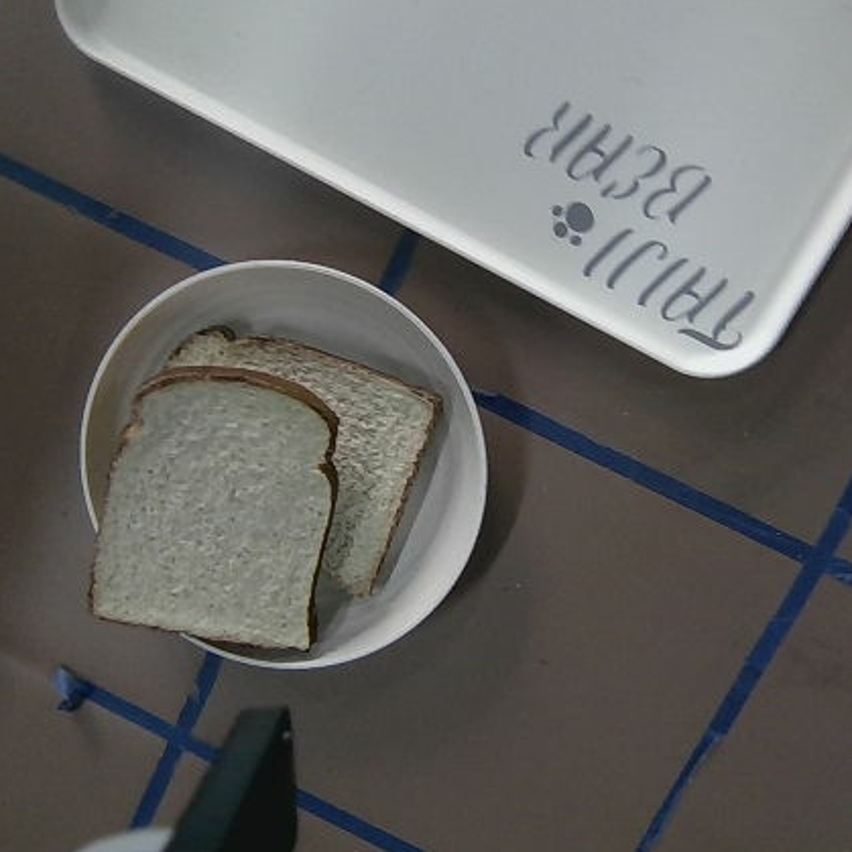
1. Please find the distance between the bread at column 222, row 489 and the gripper's fingertips. Report lengths in centimeters. No need to be exact. Number only.
31
